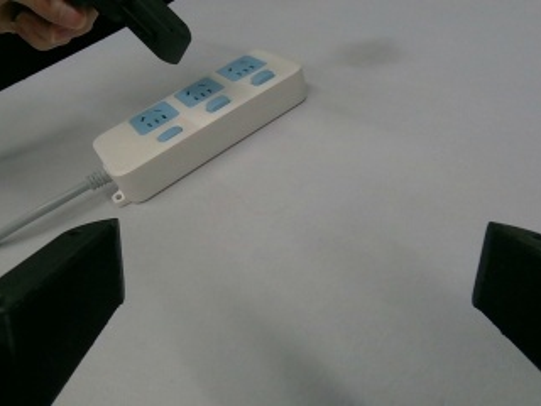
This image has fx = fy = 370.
- Report the point-to-point distance between point (437,190) and the strip at pixel (200,127). Measure in inches. Leave out the unit.
= 6.2
- In three-dimensional space, how far apart are point (244,305) and point (203,178) (inches)? Leave out the unit.
= 4.3
- Could you check which is nearer to the camera, point (56,188) or the strip at pixel (200,127)?
= strip at pixel (200,127)
